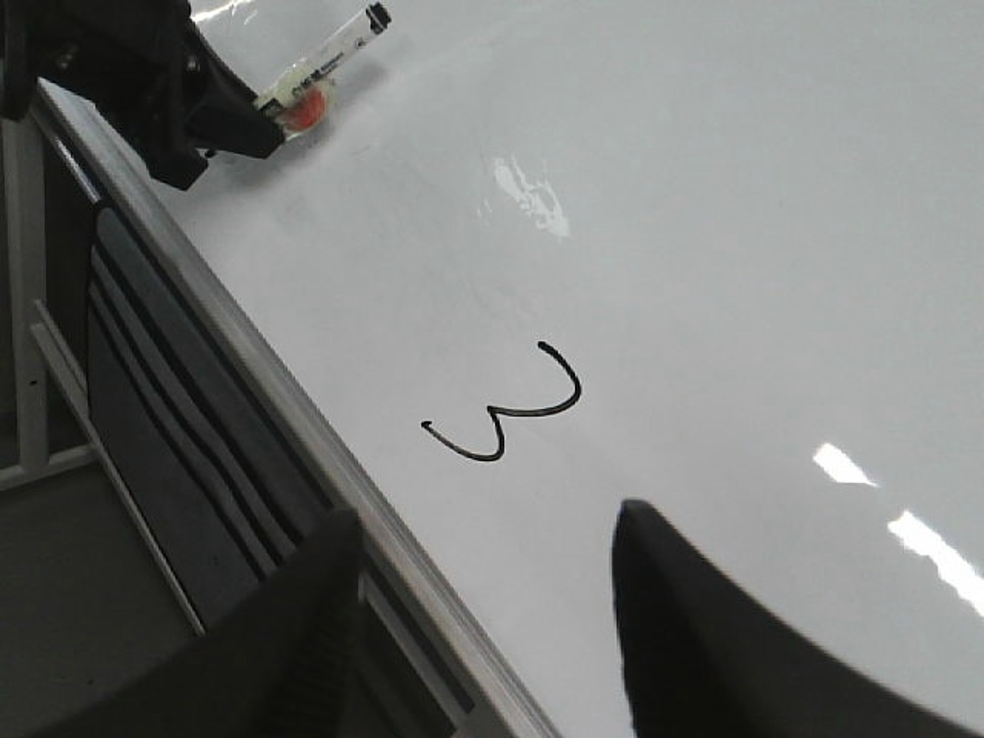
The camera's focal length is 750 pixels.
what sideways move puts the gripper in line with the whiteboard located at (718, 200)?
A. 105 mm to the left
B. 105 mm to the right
B
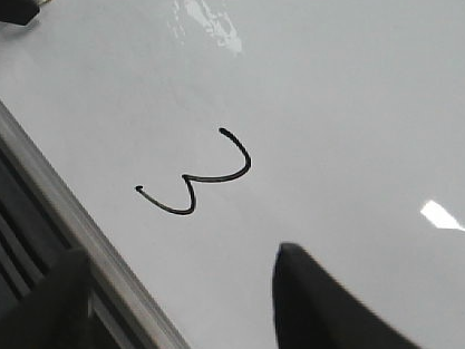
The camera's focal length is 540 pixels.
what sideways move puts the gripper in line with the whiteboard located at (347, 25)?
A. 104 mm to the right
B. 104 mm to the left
A
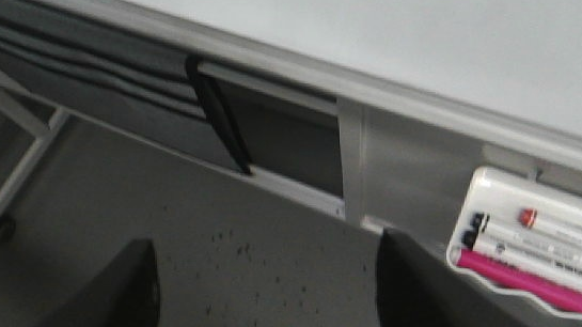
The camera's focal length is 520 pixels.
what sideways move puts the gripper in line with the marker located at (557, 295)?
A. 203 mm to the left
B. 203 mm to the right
B
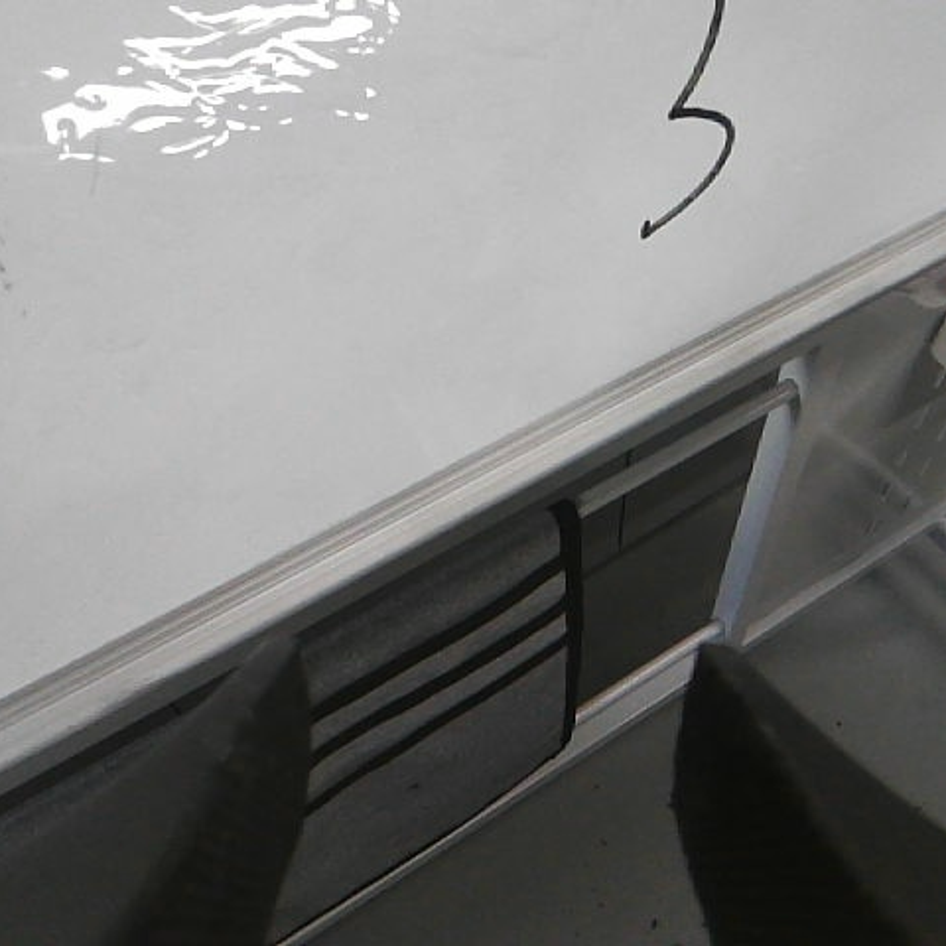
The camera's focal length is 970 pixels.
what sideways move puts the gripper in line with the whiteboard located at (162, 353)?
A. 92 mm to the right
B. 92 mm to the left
B
